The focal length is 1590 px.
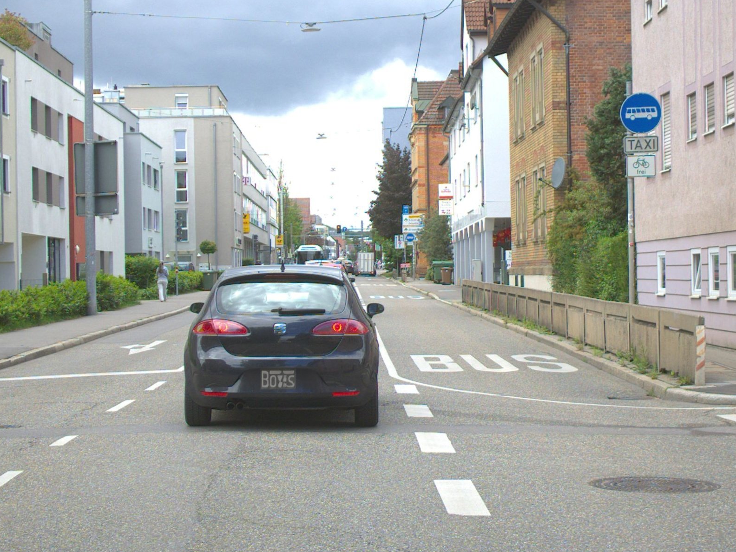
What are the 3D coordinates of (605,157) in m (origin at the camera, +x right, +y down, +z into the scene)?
(5.49, -2.72, 36.85)

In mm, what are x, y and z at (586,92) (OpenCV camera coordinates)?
(5895, -4910, 42997)

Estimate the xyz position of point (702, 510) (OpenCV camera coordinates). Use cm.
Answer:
(205, 142, 975)

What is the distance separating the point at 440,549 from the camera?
8.54m

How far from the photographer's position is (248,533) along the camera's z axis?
348 inches

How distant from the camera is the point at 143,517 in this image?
938 cm

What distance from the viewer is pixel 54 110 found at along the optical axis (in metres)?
64.2

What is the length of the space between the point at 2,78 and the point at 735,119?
36.6m

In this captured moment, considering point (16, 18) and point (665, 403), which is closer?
point (665, 403)

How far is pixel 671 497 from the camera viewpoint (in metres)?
10.2

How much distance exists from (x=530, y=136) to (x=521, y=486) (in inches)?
1666

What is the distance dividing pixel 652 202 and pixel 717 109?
19.5ft

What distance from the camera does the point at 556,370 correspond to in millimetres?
22638

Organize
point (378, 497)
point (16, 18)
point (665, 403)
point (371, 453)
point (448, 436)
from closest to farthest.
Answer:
1. point (378, 497)
2. point (371, 453)
3. point (448, 436)
4. point (665, 403)
5. point (16, 18)

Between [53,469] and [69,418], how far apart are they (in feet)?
13.6

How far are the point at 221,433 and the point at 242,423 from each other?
487mm

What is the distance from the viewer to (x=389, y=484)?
10.7m

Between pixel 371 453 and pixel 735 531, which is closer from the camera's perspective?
pixel 735 531

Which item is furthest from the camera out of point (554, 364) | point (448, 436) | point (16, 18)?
point (16, 18)

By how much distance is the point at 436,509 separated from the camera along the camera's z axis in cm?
976

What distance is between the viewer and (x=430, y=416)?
15.6 m

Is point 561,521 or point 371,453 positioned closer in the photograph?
point 561,521

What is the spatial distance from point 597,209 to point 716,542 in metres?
31.7
